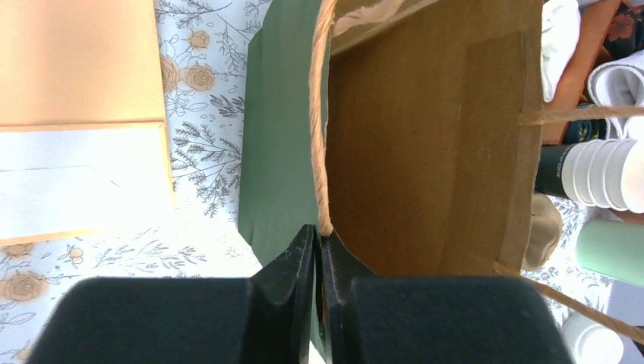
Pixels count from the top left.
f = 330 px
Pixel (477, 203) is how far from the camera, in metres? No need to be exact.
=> 0.18 m.
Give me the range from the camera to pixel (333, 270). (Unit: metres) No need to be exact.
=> 0.09 m.
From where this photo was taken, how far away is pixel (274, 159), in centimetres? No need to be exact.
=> 22 cm.
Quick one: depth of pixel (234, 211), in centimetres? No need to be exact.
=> 37 cm.
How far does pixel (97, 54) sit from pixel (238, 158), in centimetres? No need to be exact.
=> 16 cm.
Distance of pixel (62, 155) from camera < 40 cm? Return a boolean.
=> True
